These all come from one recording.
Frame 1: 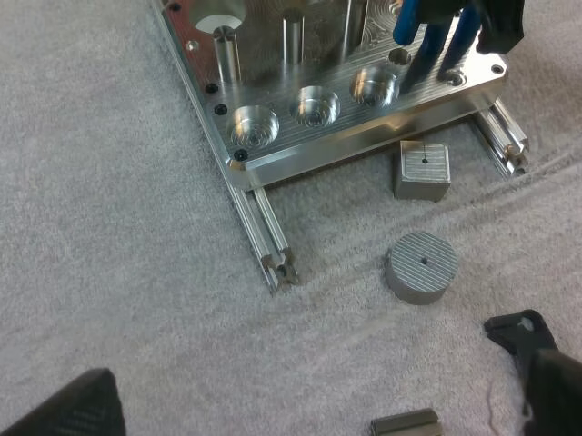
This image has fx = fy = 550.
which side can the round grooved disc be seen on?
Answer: right
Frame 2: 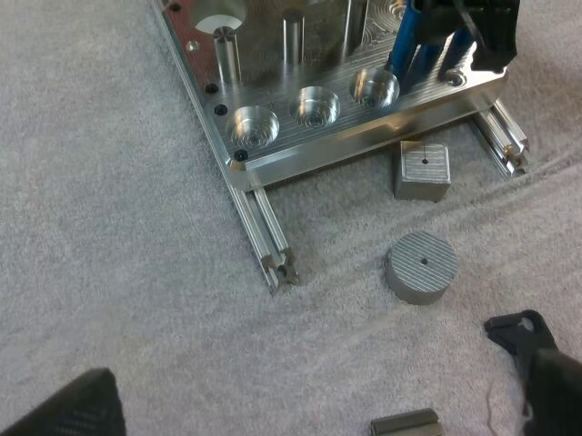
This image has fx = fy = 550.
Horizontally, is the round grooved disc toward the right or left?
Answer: right
